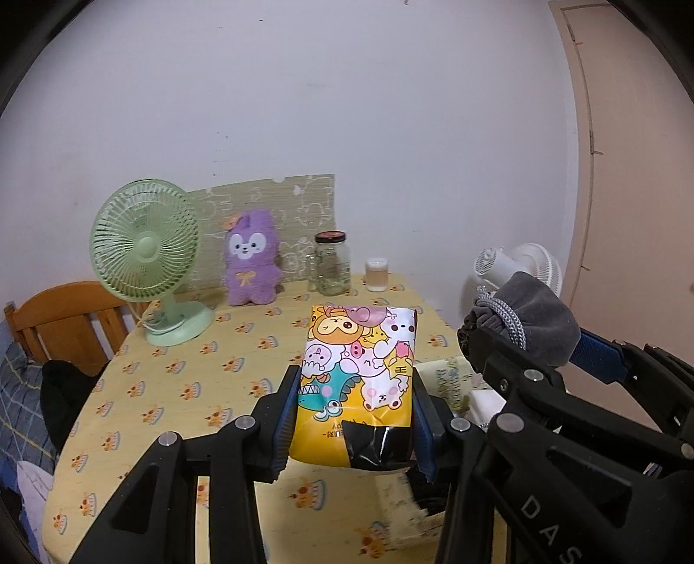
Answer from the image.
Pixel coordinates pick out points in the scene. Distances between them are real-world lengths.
**Question:** Measure the spot at (515, 375) to the spot at (406, 224), straight line.
**Answer:** 70.3 centimetres

**Question:** What is the Euclidean distance between the spot at (386, 275) and the spot at (290, 221)?
**Answer:** 28.2 centimetres

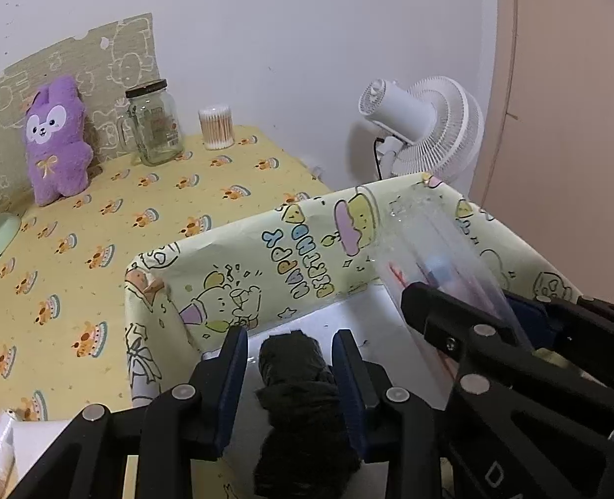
**Question:** Measure the spot at (339, 235) to the spot at (395, 97), straight line.
**Answer:** 50.0 centimetres

**Question:** What is the Euclidean distance between the spot at (269, 1) and the spot at (263, 320)?
**Answer:** 62.4 centimetres

